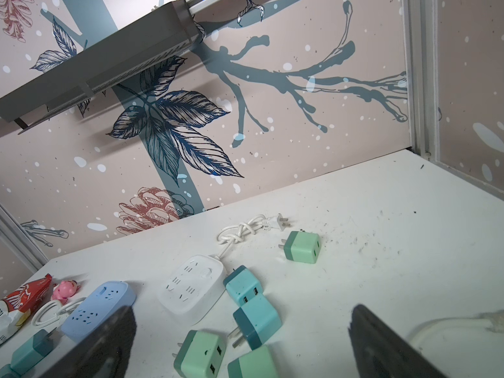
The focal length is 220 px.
### If I exchange the positions of the white socket block at (192, 289) and the green plug at (302, 247), which way does the white socket block at (192, 289) travel in this photo, right or left?
Right

### Which way do you tap the white socket block at (192, 289), left or right in this view, to close the gap between it and the green plug at (302, 247)?
Right

